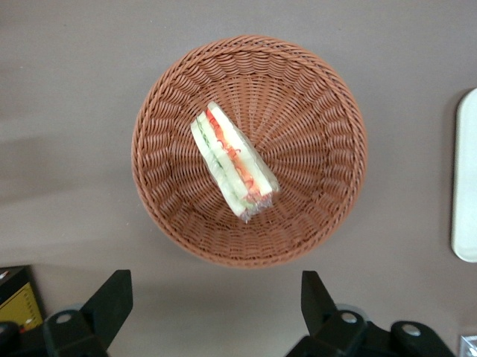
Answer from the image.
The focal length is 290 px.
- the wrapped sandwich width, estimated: 56 millimeters
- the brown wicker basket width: 288 millimeters
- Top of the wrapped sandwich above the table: 128 millimeters
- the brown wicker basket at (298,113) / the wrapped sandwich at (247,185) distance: 146 millimeters
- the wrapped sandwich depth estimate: 299 millimeters
